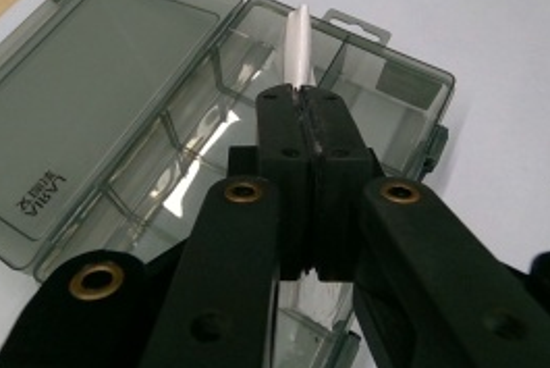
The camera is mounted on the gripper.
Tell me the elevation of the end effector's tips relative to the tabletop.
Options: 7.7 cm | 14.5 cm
14.5 cm

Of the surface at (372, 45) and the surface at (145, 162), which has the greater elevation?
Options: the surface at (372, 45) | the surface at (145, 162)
the surface at (372, 45)

